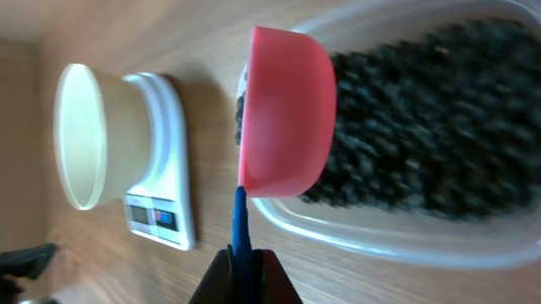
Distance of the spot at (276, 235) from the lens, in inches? 11.9in.
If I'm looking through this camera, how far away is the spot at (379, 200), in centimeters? 19.4cm.
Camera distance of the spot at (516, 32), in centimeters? 13.9cm.
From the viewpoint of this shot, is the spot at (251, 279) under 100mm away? Yes.
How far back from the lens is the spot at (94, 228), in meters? 0.652m.
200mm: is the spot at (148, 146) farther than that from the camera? Yes.
